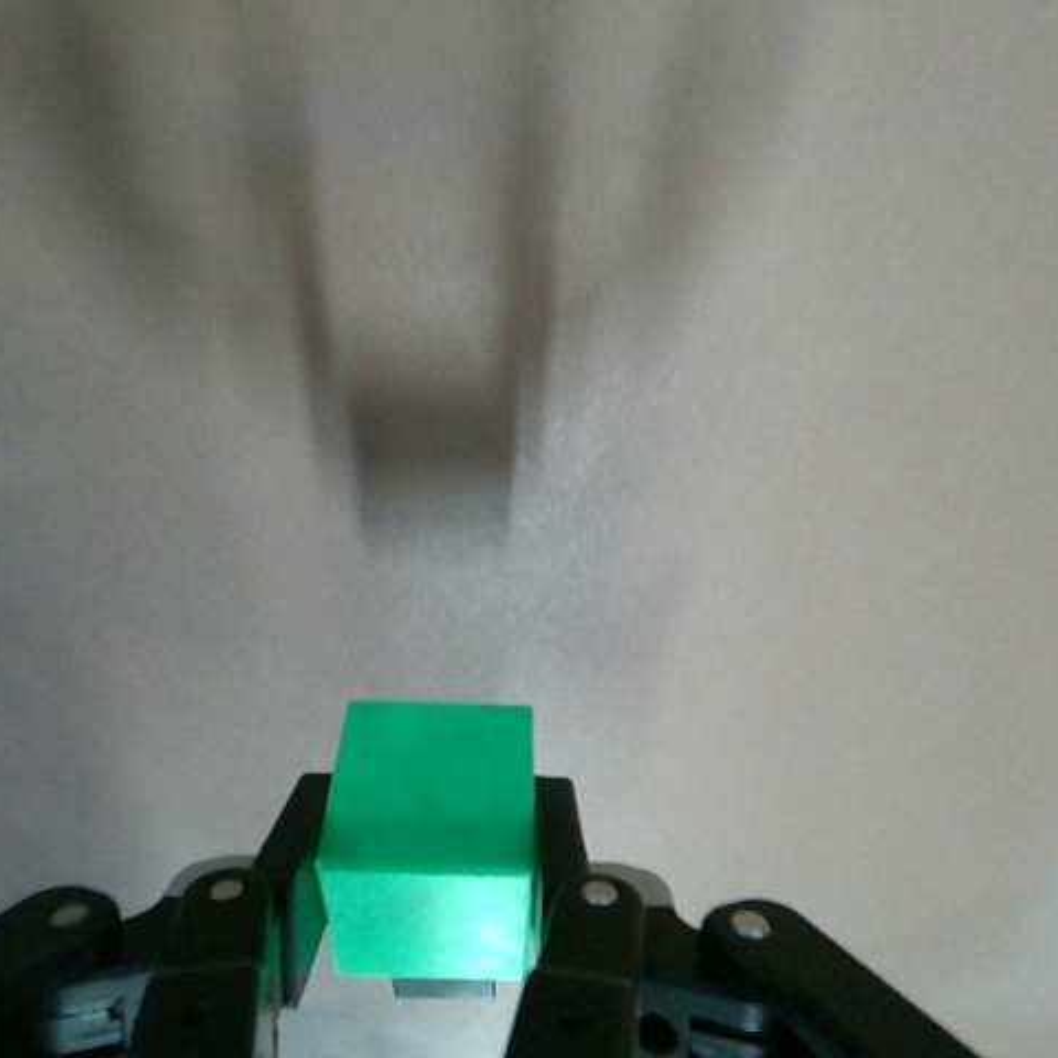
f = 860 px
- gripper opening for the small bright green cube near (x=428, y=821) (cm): 3.3
